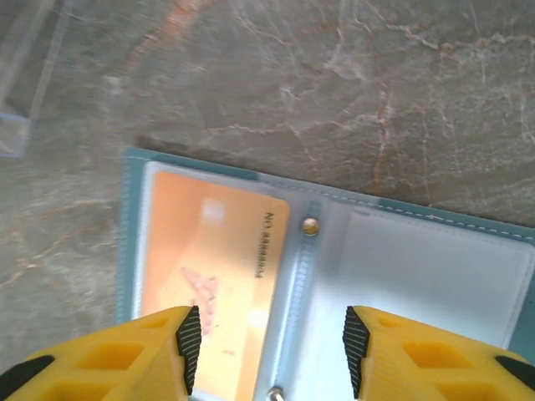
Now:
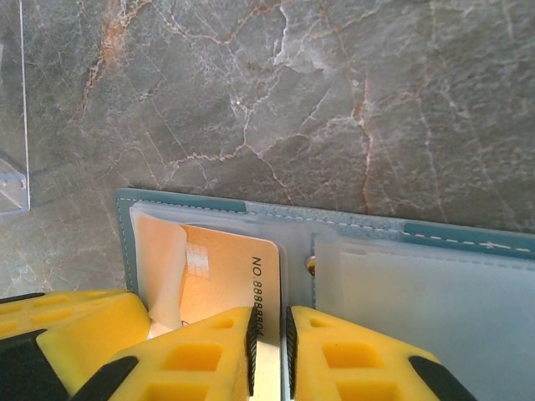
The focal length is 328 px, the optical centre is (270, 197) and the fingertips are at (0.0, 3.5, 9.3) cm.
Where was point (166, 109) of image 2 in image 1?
[217, 84]
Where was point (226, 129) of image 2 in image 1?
[272, 109]
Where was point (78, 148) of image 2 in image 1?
[109, 103]
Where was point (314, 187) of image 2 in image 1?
[337, 163]
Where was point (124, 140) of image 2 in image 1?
[165, 103]
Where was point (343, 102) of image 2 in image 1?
[371, 104]
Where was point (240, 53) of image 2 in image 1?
[297, 53]
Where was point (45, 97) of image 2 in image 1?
[81, 50]
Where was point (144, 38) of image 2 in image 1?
[211, 23]
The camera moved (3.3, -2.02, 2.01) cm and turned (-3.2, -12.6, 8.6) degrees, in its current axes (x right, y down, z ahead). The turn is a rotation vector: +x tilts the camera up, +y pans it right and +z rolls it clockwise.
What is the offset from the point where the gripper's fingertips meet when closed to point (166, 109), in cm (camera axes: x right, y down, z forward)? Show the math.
Match in image 1: (217, 84)
Lens distortion: small
With the camera's turn undone = (217, 84) rotated by (3.2, 12.6, -8.6) degrees = (271, 69)
Parallax in x = 271 − 166 = 105 px
Pixels from centre = 271 − 270 = 1 px
Depth = (focal length × move right − pixels from centre × move ahead) ÷ parallax = (328 × 3.3 − 1 × 2.01) ÷ 105 = (1082.4 − 2.01) ÷ 105 = 1080.39 ÷ 105 = 10.3 cm
Right of the camera = (x − centre x) × depth ÷ focal length = (166 − 270) × 10.3 ÷ 328 = -3.3 cm
Down from the camera = (y − centre y) × depth ÷ focal length = (109 − 197) × 10.3 ÷ 328 = -2.8 cm
Offset = (right, down, depth) − fingertips = (-3.3, -2.8, 10.3) − (0.0, 3.5, 9.3) = (-3.3, -6.3, 1.0) cm
Between the fingers? no
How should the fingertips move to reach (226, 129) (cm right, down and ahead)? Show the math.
Match in image 1: (272, 109)
Lens distortion: small
With the camera's turn undone = (272, 109) rotated by (3.2, 12.6, -8.6) degrees = (330, 82)
Parallax in x = 330 − 226 = 104 px
Pixels from centre = 330 − 270 = 60 px
Depth = (focal length × move right − pixels from centre × move ahead) ÷ parallax = (328 × 3.3 − 60 × 2.01) ÷ 104 = (1082.4 − 120.6) ÷ 104 = 961.8 ÷ 104 = 9.2 cm
Right of the camera = (x − centre x) × depth ÷ focal length = (226 − 270) × 9.2 ÷ 328 = -1.2 cm
Down from the camera = (y − centre y) × depth ÷ focal length = (129 − 197) × 9.2 ÷ 328 = -1.9 cm
Offset = (right, down, depth) − fingertips = (-1.2, -1.9, 9.2) − (0.0, 3.5, 9.3) = (-1.2, -5.4, -0.1) cm
Between the fingers? no
